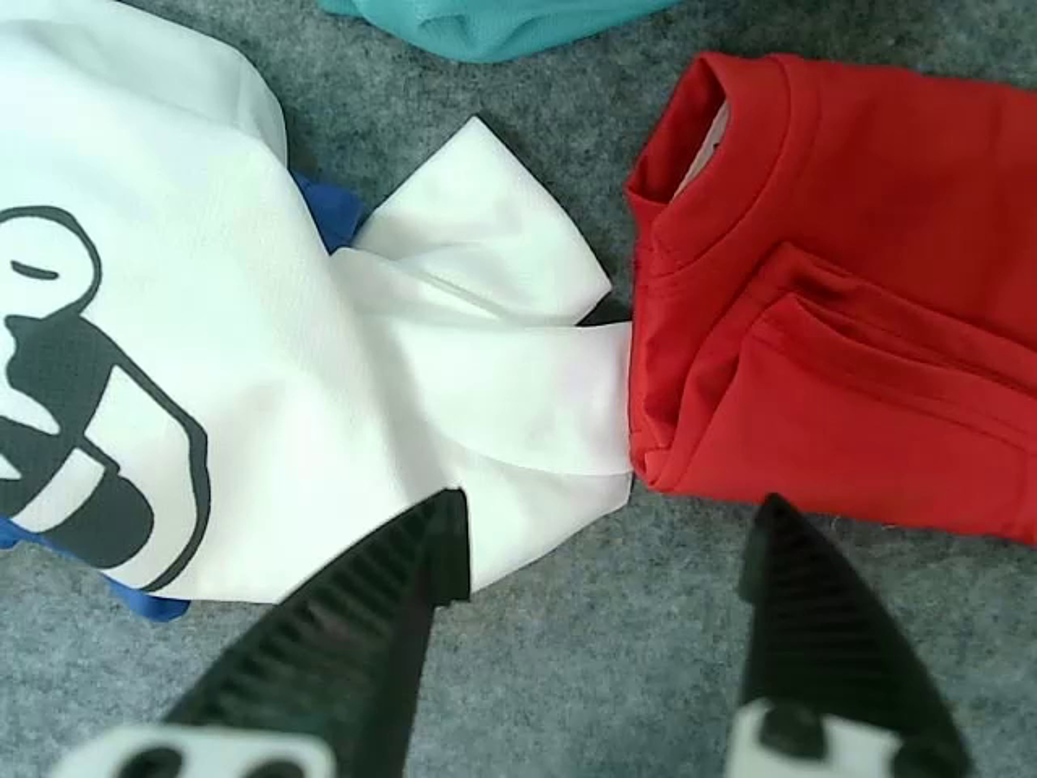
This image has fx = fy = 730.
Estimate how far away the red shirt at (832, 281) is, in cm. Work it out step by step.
Real size ≈ 12.4 cm
Endpoints: (832, 64), (832, 511)
Size in the image = 511 - 64 = 447 px
Distance = focal length * real size / size in the image = 730 * 12.4 / 447 = 20.3 cm
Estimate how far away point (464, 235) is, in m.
0.21
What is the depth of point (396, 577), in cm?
10.5
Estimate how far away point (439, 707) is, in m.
0.26
